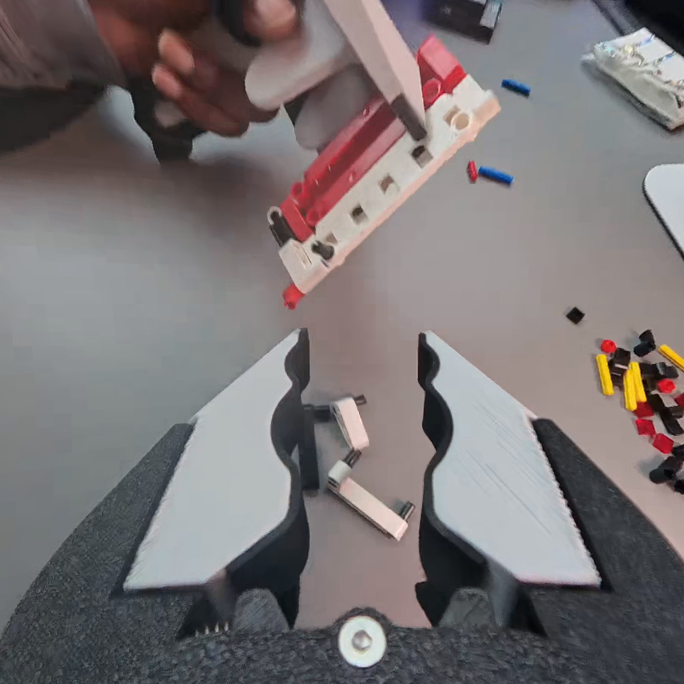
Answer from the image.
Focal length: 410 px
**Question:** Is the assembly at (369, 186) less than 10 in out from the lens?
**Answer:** yes

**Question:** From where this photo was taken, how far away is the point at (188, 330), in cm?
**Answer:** It's roughly 21.4 cm from the lens.

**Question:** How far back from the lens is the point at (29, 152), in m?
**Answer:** It's 0.263 m away.

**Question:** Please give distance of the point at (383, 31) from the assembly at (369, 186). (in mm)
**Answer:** 50 mm or so.

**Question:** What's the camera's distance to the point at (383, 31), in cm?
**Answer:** I'd say 15.4 cm.

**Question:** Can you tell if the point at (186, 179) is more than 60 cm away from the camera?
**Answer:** no

